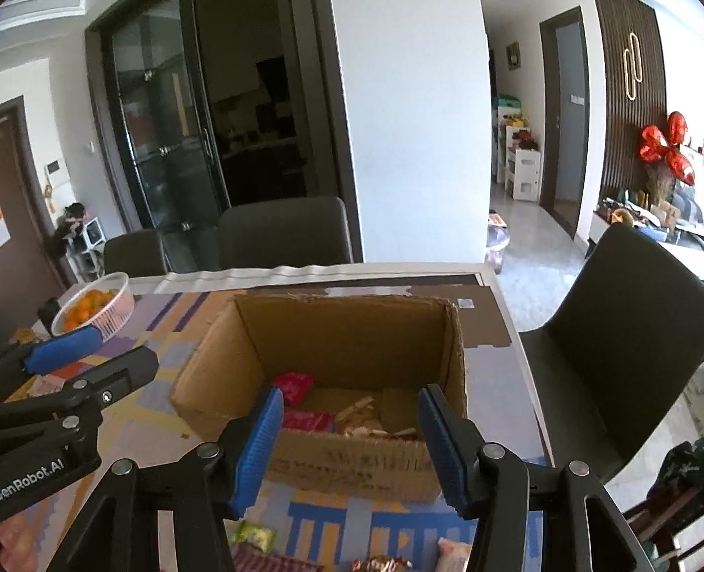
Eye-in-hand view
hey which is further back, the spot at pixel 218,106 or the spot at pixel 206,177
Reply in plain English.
The spot at pixel 218,106 is further.
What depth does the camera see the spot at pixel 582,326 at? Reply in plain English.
Roughly 0.56 metres from the viewpoint.
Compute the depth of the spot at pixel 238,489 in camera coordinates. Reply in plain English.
It's about 0.06 metres away.
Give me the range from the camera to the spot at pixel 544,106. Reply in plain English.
About 2.33 metres from the camera.
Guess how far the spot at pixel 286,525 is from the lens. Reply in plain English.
Approximately 0.24 metres.
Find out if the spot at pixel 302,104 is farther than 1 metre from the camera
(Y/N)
Y.
